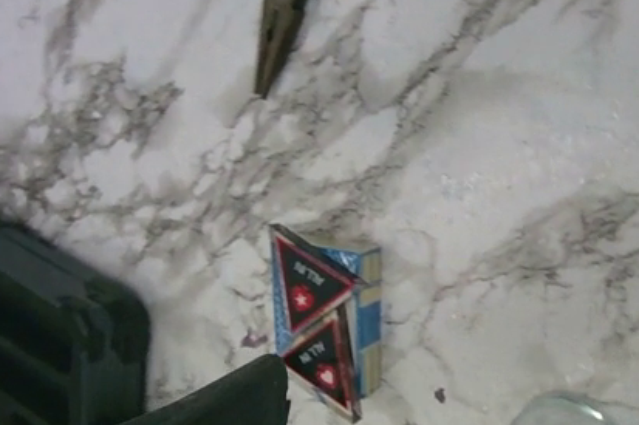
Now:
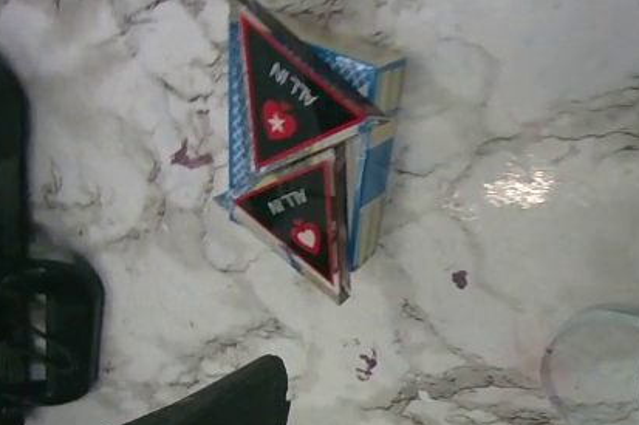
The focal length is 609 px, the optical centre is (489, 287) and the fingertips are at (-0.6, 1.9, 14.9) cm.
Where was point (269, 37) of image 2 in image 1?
[294, 247]
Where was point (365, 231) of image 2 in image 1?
[368, 368]
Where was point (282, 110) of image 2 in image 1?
[304, 291]
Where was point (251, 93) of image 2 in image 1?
[285, 284]
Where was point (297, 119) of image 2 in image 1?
[314, 295]
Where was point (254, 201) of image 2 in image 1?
[291, 357]
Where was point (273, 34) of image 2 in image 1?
[296, 245]
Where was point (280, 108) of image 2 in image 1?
[303, 290]
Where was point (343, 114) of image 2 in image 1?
[340, 285]
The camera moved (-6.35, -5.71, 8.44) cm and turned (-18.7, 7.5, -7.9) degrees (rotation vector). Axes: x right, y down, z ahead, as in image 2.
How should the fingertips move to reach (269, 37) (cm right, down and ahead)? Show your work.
Match in image 1: (294, 247)
Lens distortion: small
Without the rotation = (294, 247) rotated by (18.7, -7.5, 7.9) degrees = (202, -11)
Disparity in x = 202 - 269 = -67 px
Pixels from centre = 202 - 489 = -287 px
Depth = (focal length × move right - pixels from centre × move ahead) / disparity = (609 × (-6.35) - (-287) × 8.44) / (-67) = (-3867.15 - (-2422.28)) / (-67) = -1444.87 / (-67) = 21.6 cm
Right of the camera ≈ -7.9 cm
Down from the camera ≈ -9.0 cm
Offset = (right, down, depth) - fingertips = (-7.9, -9.0, 21.6) - (-0.6, 1.9, 14.9) = (-7.3, -10.9, 6.7) cm
Between the fingers? no
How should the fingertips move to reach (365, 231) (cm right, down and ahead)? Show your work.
Match in image 1: (368, 368)
Lens distortion: small
Without the rotation = (368, 368) rotated by (18.7, -7.5, 7.9) degrees = (283, 143)
Disparity in y = 143 - 231 = -88 px
Pixels from centre = 143 - 287 = -144 px
Depth = (focal length × move down - pixels from centre × move ahead) / disparity = (609 × (-5.71) - (-144) × 8.44) / (-88) = (-3477.39 - (-1215.36)) / (-88) = -2262.03 / (-88) = 25.7 cm
Right of the camera = (x - centre x) × depth / focal length = (365 - 489) × 25.7 / 609 = -5.2 cm
Down from the camera = (y - centre y) × depth / focal length = (231 - 287) × 25.7 / 609 = -2.4 cm
Offset = (right, down, depth) - fingertips = (-5.2, -2.4, 25.7) - (-0.6, 1.9, 14.9) = (-4.6, -4.3, 10.8) cm
Between the fingers? no
